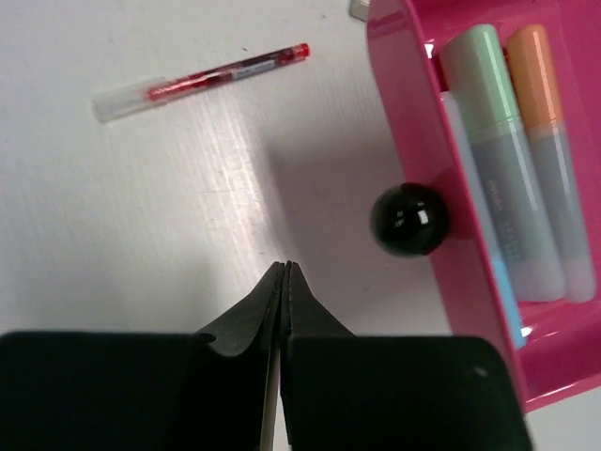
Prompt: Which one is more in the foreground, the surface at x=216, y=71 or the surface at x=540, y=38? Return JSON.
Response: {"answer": "surface at x=540, y=38"}

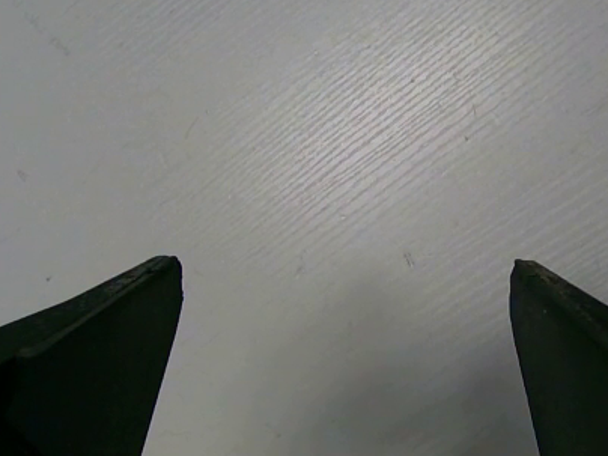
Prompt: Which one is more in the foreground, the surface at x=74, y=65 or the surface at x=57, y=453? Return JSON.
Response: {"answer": "surface at x=57, y=453"}

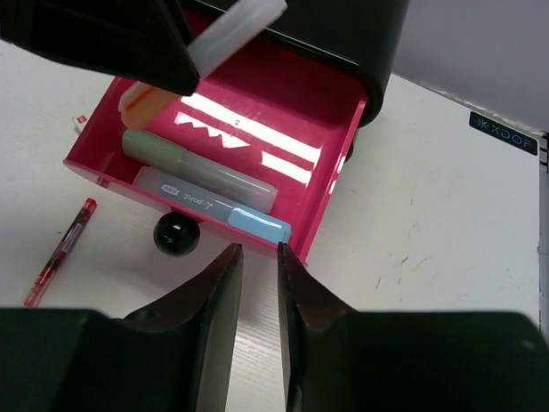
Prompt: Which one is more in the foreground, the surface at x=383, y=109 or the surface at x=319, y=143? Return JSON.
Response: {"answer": "surface at x=319, y=143"}

